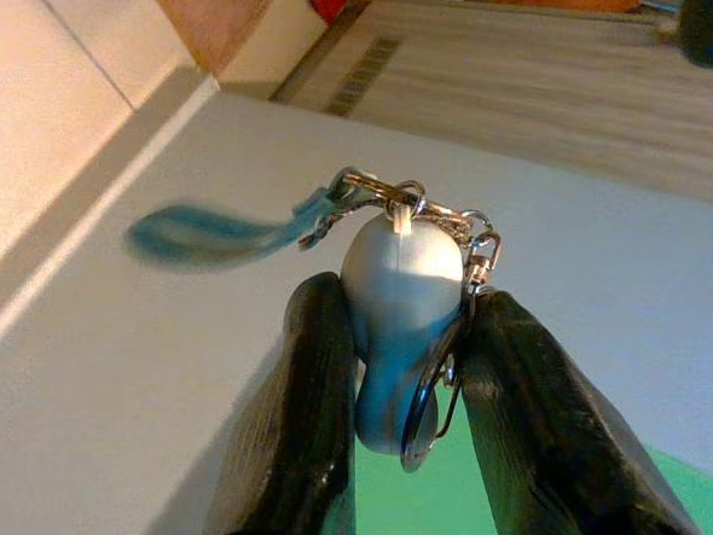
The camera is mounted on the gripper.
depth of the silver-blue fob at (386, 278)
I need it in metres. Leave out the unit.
0.083
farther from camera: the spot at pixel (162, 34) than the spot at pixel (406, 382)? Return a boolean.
true
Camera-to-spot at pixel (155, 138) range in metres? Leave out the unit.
0.794
